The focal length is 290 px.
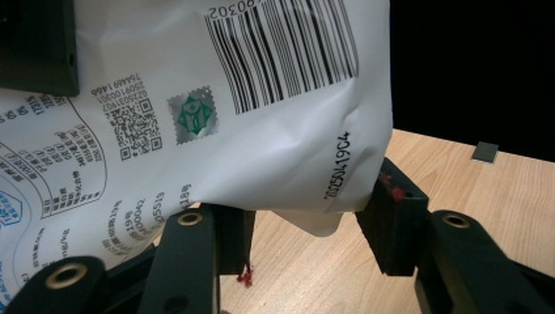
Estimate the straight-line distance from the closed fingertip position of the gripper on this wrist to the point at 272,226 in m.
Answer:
0.156

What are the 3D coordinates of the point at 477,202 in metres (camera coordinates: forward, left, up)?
(0.261, -0.184, -0.041)

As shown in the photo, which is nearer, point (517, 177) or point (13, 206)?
point (13, 206)

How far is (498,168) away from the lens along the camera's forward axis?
0.300 m

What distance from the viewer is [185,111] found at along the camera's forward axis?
0.217 ft

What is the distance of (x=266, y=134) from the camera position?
62mm

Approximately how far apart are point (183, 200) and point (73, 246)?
34mm

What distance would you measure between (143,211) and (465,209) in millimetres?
274

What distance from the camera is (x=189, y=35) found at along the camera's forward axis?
6.0 cm

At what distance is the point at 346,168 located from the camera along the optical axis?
0.066m

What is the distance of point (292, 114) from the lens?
0.201 feet

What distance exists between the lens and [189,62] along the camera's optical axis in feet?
0.205

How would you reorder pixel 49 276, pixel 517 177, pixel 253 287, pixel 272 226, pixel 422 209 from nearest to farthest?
pixel 49 276, pixel 422 209, pixel 253 287, pixel 272 226, pixel 517 177

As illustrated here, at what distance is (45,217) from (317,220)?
78mm

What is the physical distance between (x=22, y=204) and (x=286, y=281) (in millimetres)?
172

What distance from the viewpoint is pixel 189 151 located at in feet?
0.224

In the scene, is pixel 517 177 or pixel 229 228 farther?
pixel 517 177

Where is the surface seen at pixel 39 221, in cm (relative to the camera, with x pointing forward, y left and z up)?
(7.7, 6.5, -1.8)

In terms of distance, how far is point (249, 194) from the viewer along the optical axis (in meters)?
0.065

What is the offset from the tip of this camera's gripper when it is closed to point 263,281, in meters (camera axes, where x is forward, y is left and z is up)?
(0.096, 0.020, -0.085)

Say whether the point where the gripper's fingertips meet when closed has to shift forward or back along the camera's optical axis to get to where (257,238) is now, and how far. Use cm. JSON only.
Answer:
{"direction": "forward", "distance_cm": 13.4}

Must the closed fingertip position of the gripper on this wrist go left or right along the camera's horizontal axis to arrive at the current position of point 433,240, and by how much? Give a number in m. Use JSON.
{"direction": "right", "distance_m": 0.027}

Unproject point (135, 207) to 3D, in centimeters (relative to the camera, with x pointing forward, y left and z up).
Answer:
(7.2, 3.6, -1.3)

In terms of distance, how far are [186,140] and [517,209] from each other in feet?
0.981

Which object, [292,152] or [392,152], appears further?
[392,152]

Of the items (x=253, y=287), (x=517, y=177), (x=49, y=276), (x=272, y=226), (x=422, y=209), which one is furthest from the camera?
(x=517, y=177)

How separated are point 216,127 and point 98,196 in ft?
0.146
